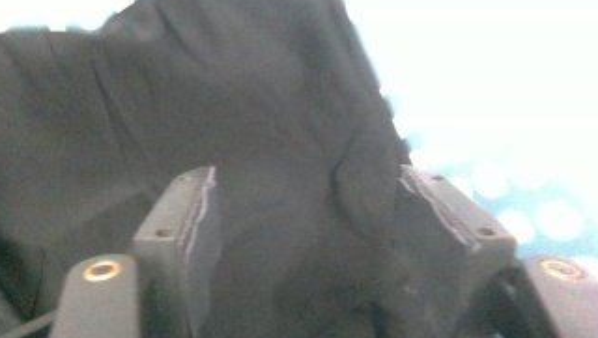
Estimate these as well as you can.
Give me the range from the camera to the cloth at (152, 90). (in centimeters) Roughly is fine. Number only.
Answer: 19
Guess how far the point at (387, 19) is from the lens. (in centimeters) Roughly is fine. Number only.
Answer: 20
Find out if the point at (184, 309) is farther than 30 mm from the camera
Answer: Yes
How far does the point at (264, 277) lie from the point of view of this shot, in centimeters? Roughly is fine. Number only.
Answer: 18
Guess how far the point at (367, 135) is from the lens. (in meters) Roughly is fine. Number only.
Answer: 0.19
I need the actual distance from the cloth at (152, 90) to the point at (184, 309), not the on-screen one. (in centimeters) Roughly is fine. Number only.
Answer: 15
